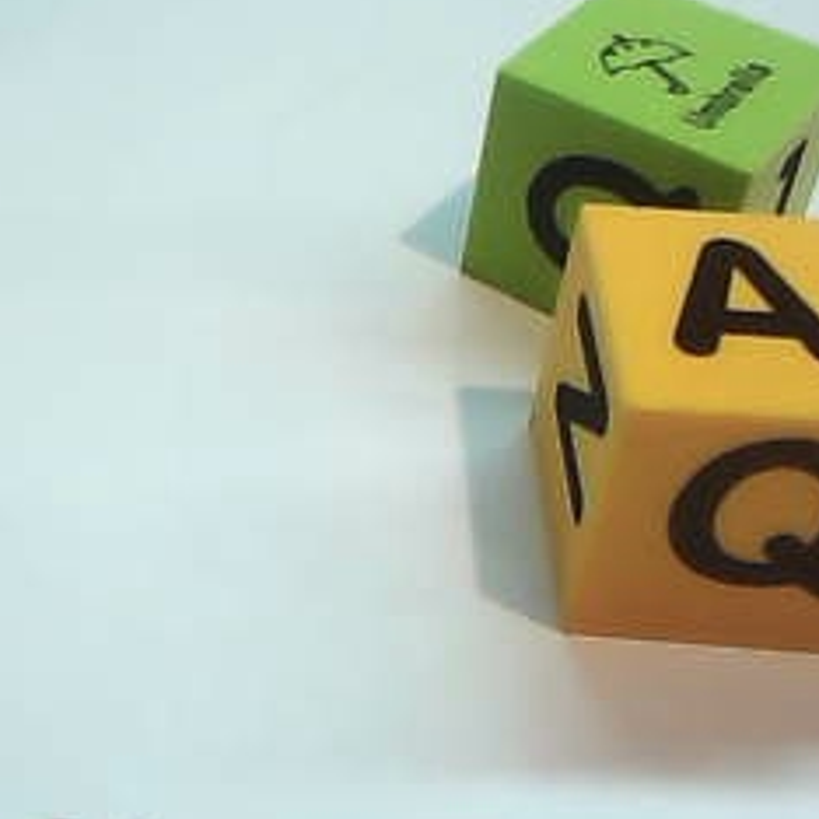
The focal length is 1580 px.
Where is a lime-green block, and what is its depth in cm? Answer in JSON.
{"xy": [659, 96], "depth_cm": 29.5}
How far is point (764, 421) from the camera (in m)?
0.228
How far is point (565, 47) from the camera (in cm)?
30.7
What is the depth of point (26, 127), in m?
0.363
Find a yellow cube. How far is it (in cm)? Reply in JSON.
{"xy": [754, 428], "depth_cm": 22.9}
